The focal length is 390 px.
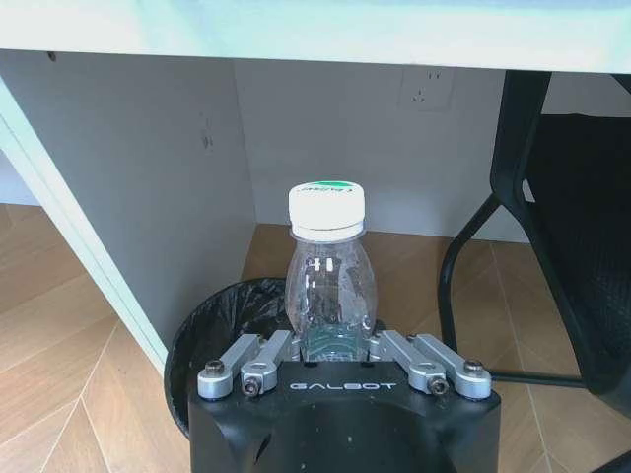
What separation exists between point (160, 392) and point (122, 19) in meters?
0.68

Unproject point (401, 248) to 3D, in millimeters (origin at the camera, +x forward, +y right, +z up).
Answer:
(945, 222, -22)

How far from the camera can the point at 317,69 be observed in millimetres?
708

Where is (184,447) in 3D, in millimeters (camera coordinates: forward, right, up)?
(652, -215, -354)

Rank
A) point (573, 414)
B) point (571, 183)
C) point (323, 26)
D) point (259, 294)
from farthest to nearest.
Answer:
point (573, 414) → point (259, 294) → point (571, 183) → point (323, 26)

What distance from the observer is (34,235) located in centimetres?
98.1

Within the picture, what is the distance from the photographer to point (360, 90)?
72.1 centimetres

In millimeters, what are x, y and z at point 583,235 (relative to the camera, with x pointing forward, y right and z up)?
(380, 270, 5)

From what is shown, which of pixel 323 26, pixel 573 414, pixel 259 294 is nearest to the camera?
pixel 323 26

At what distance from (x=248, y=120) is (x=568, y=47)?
685 mm

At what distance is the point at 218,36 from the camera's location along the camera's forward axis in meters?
0.19

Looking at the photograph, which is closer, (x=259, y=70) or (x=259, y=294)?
(x=259, y=294)

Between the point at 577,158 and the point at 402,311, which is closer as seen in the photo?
the point at 577,158

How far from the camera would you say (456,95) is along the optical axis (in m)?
0.71

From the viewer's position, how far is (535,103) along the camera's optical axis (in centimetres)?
40.5

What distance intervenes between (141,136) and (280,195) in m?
0.52

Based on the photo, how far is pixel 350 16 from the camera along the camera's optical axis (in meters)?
0.18

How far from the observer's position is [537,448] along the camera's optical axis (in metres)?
0.65

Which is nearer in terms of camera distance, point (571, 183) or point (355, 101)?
point (571, 183)

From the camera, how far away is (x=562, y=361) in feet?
2.46

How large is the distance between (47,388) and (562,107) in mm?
1093

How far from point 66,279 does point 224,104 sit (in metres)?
0.56

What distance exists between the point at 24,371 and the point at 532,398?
0.96m
